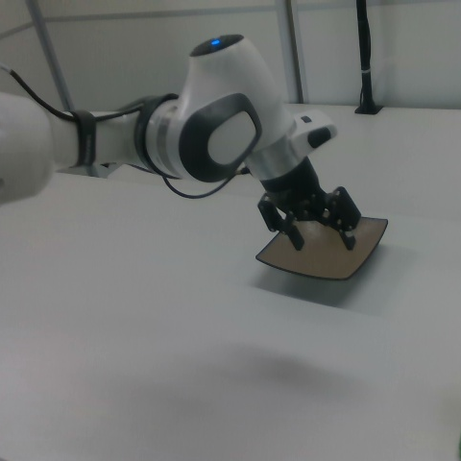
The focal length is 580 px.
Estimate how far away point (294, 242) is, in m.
0.901
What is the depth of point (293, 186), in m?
0.781
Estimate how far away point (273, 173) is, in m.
0.758
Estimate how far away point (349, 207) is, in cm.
81.1
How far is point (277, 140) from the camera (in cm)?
73.3
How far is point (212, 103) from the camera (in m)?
0.663
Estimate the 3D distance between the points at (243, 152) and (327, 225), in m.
0.201
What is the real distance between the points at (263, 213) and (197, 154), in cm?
24.0
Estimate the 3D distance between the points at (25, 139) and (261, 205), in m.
0.398
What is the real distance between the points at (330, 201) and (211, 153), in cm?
21.5
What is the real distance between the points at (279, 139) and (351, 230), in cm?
19.1
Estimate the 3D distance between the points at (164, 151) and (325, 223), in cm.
26.2
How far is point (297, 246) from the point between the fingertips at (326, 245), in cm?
4.6
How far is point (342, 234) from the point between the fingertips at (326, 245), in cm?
5.8
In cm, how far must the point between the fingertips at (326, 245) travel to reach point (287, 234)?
6.1
